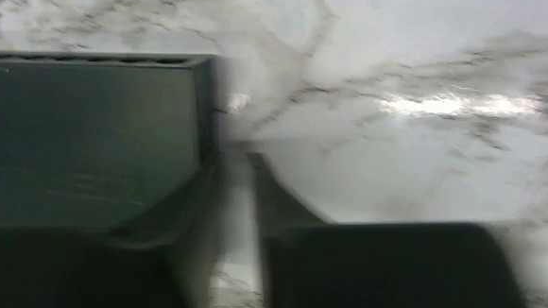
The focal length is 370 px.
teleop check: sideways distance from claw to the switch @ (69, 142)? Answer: Left 2.5 inches
